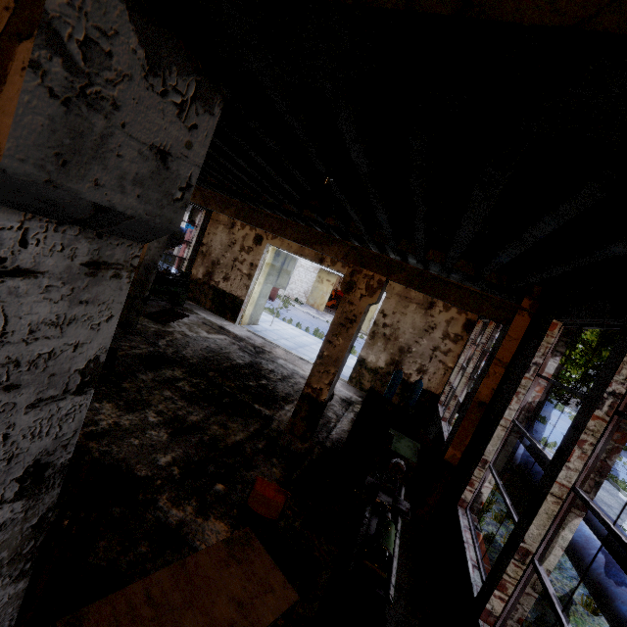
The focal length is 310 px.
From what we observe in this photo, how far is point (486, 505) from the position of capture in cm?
691

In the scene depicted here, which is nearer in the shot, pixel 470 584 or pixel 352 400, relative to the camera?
pixel 470 584

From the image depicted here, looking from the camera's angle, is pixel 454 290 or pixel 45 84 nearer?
pixel 45 84

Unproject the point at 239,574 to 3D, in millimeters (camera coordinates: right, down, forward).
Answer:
(-644, 2272, 2729)

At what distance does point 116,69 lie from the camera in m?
0.82

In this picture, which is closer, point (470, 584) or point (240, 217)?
point (470, 584)

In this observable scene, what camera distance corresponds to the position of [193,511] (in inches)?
161

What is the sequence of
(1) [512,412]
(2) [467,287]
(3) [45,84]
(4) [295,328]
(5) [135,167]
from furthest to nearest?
(4) [295,328]
(2) [467,287]
(1) [512,412]
(5) [135,167]
(3) [45,84]

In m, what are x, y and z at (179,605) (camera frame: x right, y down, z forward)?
(-0.99, 2.18, 2.33)

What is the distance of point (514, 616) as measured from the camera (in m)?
2.93

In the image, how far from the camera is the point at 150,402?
19.7ft

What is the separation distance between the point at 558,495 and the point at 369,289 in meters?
4.30

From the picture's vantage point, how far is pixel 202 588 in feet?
8.22

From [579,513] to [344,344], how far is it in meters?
4.30

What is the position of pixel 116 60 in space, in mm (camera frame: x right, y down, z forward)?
(-510, -654, 810)

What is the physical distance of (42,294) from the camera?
1.01 metres

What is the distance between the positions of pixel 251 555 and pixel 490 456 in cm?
374

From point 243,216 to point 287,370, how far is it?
558cm

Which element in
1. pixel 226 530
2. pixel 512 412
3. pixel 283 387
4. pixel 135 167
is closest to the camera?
pixel 135 167

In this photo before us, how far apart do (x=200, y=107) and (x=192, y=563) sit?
3.30 metres

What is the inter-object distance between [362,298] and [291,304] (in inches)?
911

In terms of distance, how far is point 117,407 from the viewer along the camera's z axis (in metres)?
5.47

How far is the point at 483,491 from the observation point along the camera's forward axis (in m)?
4.78
